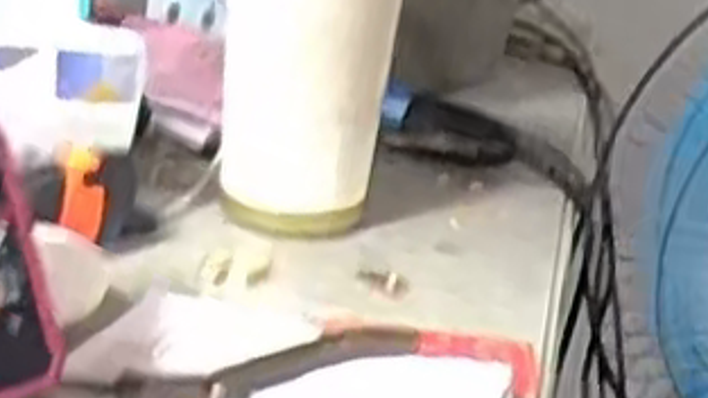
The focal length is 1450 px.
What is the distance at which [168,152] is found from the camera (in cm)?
72.7

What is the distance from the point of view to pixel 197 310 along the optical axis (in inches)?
21.76

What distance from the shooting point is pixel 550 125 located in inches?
34.94

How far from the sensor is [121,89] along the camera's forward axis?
615mm

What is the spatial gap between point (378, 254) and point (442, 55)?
1.047ft

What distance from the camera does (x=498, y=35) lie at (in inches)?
37.38

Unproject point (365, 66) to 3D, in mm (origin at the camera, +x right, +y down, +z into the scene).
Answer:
(5, -58, 635)

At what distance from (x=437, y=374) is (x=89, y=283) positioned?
0.446 ft

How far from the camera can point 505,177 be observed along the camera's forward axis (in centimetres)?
74.9

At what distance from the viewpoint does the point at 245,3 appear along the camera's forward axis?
25.07 inches

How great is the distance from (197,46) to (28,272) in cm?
37.6

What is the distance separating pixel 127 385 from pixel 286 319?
0.105 m

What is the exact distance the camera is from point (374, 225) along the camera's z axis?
27.04 inches

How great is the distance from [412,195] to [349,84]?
0.348 ft

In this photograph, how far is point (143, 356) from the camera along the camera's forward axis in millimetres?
519

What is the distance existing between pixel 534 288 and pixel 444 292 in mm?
47

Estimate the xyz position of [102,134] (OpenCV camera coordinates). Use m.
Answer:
(-0.102, -0.027, 0.608)

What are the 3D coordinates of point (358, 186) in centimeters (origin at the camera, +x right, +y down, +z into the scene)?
(0.2, -0.6, 66.2)
